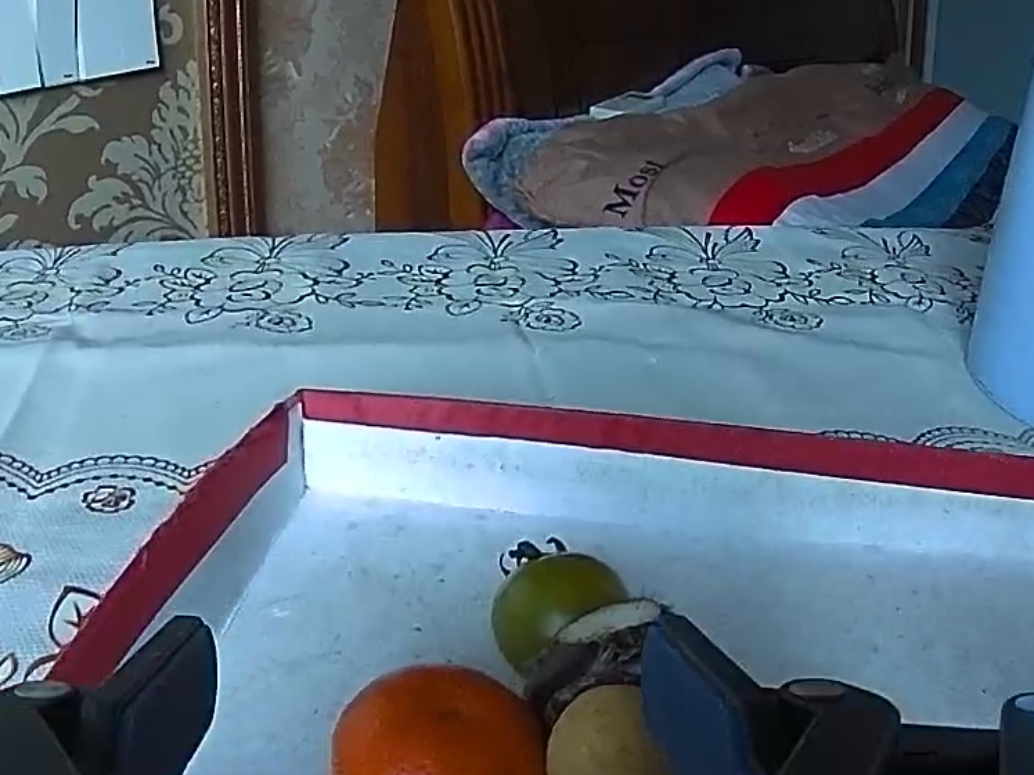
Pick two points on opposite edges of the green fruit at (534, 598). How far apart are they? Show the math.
Real span ≈ 2.9 cm
Edge pixels: (493, 628), (592, 557)
Apparent span = sqrt((592 - 493)^2 + (628 - 557)^2) = 122 px
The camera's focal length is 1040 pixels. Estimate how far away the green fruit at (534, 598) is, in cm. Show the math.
Depth = focal length * real span / apparent span = 1040 * 2.9 / 122 = 24.7 cm
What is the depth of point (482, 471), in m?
0.317
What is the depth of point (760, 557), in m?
0.295
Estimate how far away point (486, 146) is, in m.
1.132
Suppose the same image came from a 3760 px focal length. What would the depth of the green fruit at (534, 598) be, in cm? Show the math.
Depth = focal length * real span / apparent span = 3760 * 2.9 / 122 = 89.4 cm
